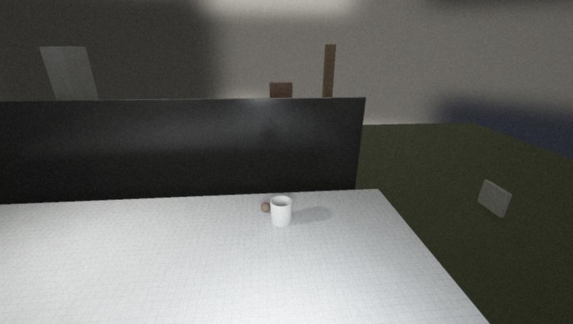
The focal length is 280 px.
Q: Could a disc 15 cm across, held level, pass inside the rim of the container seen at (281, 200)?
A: No
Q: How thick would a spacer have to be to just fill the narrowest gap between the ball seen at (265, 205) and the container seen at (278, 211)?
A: About 3 cm
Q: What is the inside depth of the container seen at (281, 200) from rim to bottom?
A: About 8 cm
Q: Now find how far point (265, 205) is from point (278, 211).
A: About 10 cm
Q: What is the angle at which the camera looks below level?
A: About 23 degrees
